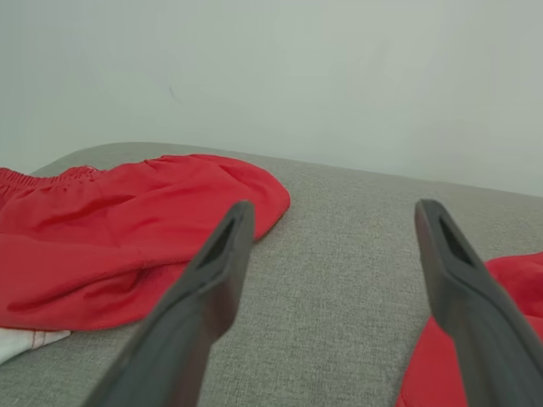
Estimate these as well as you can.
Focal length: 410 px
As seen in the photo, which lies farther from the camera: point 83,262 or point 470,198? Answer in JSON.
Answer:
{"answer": "point 470,198"}
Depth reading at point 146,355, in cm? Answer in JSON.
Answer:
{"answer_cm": 6.7}
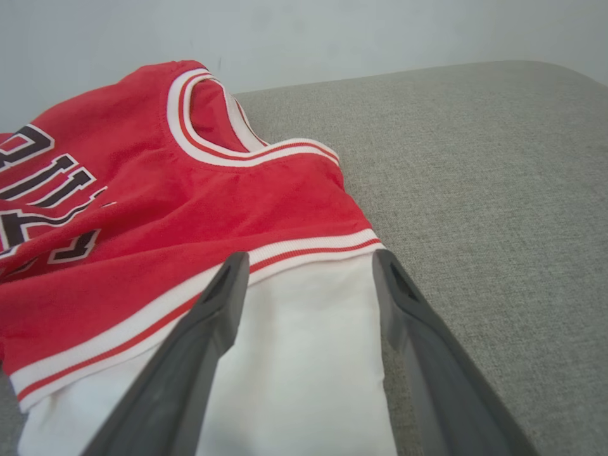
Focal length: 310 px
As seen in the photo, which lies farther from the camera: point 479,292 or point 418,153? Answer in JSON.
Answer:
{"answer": "point 418,153"}
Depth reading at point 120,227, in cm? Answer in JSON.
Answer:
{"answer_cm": 16.5}
